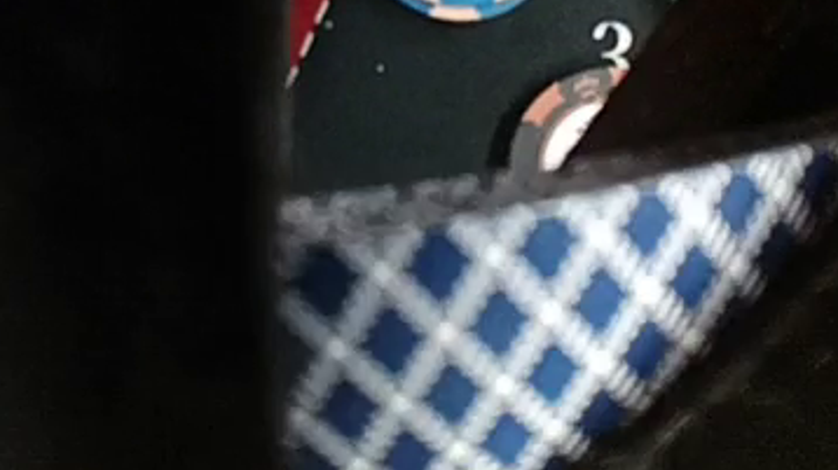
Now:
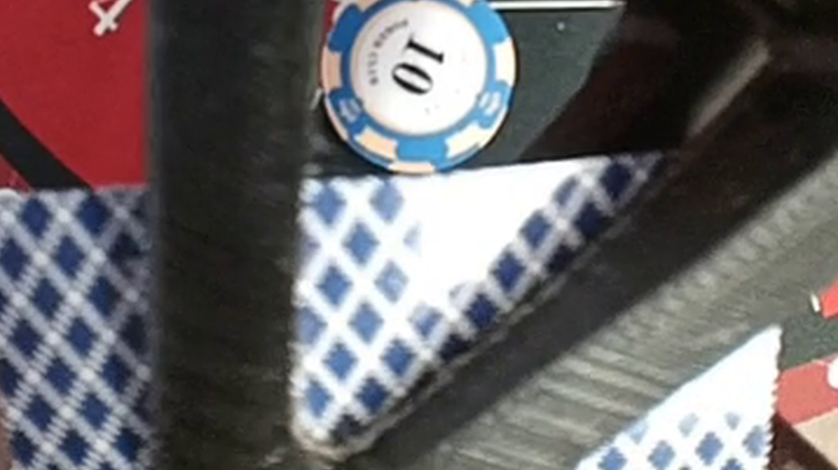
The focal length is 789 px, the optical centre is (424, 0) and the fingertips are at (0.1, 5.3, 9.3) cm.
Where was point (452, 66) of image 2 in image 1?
out of view
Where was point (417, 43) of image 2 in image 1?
out of view
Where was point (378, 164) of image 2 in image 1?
[418, 10]
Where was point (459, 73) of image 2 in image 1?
out of view
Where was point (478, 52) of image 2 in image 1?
out of view
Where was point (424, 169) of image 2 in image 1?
[467, 17]
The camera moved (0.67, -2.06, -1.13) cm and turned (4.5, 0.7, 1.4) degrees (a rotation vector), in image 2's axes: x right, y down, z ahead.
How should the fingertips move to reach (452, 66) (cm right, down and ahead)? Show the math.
Match in image 1: out of view, so can't triangulate
Estimated depth ~ 16.3 cm
Right of the camera = (x - centre x) * depth / focal length = (452 - 424) * 16.3 / 789 = 0.6 cm
Down from the camera = (y - centre y) * depth / focal length = (66 - 0) * 16.3 / 789 = 1.4 cm
Offset = (right, down, depth) - fingertips = (0.6, 1.4, 16.3) - (0.1, 5.3, 9.3) = (0.5, -3.9, 7.0) cm
Would closing now pinch that exact spot? no
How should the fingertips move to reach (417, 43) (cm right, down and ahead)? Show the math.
Match in image 1: out of view, so can't triangulate
Estimated depth ~ 16.4 cm
Right of the camera = (x - centre x) * depth / focal length = (417 - 424) * 16.4 / 789 = -0.1 cm
Down from the camera = (y - centre y) * depth / focal length = (43 - 0) * 16.4 / 789 = 0.9 cm
Offset = (right, down, depth) - fingertips = (-0.1, 0.9, 16.4) - (0.1, 5.3, 9.3) = (-0.2, -4.4, 7.1) cm
Would closing now pinch that exact spot? no
